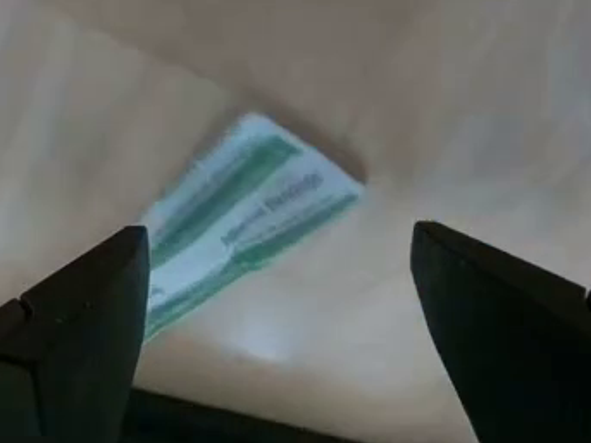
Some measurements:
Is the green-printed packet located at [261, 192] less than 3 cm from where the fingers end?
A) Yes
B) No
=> A
